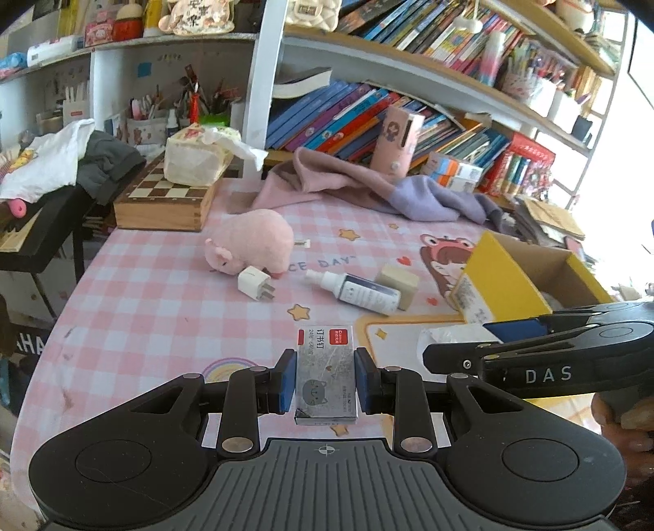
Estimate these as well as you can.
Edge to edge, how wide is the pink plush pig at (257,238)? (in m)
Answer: approximately 0.066 m
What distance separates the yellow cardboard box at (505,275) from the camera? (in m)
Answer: approximately 0.319 m
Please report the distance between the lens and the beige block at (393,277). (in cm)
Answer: approximately 36.5 cm
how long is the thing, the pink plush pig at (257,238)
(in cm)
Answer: approximately 10.3 cm
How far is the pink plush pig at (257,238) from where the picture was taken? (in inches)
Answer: approximately 13.3 in
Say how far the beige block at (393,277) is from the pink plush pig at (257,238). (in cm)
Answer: approximately 16.7 cm
